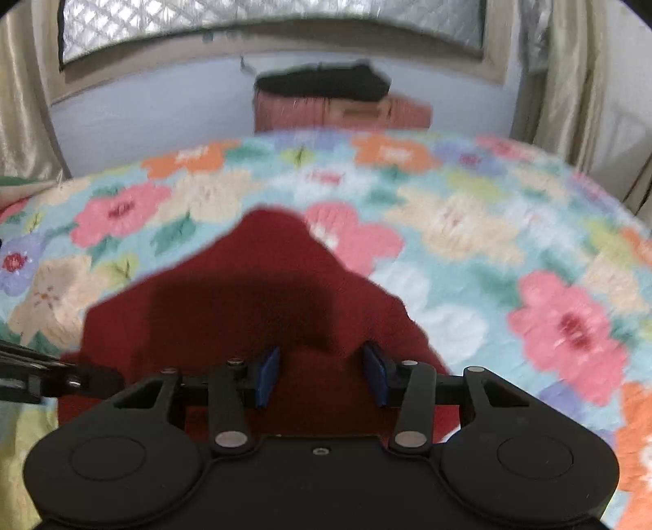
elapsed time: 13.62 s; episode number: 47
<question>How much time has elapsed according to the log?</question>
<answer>13.62 s</answer>
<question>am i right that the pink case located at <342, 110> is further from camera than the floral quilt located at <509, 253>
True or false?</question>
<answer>True.</answer>
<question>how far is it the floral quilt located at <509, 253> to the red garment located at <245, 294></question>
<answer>Approx. 29.2 cm.</answer>
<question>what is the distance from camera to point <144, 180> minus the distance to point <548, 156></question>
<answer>Approx. -19.6 cm.</answer>
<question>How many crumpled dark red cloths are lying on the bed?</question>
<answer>There is one crumpled dark red cloth on the bed.</answer>
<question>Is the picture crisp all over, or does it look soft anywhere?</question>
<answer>Somewhat soft and slightly blurry</answer>
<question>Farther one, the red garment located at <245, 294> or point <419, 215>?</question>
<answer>Point <419, 215>.</answer>
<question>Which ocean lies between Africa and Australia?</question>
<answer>The Indian Ocean</answer>
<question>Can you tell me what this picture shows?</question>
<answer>A black gripper reaches toward a crumpled dark red cloth lying on a bed with a colourful floral cover, with a pink case in the background.</answer>
